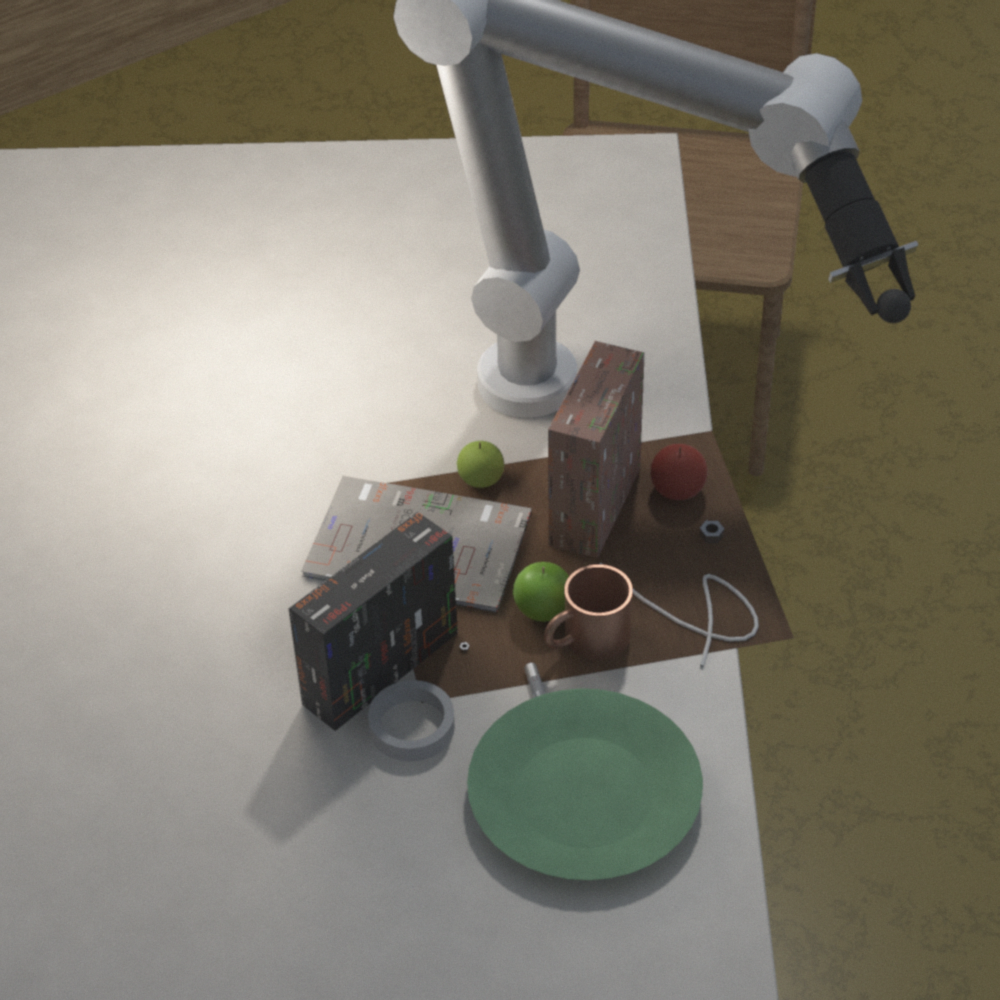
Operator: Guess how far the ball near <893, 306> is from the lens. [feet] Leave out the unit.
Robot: 7.9
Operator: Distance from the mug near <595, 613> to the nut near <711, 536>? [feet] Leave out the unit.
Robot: 0.8
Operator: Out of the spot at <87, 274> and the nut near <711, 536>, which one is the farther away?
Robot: spot at <87, 274>
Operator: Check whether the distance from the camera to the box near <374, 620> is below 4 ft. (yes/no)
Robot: No
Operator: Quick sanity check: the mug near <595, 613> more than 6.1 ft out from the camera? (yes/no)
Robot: Yes
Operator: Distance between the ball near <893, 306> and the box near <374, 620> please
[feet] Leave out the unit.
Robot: 2.3
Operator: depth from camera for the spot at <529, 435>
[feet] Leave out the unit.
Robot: 9.0
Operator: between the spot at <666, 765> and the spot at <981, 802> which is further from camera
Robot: spot at <981, 802>
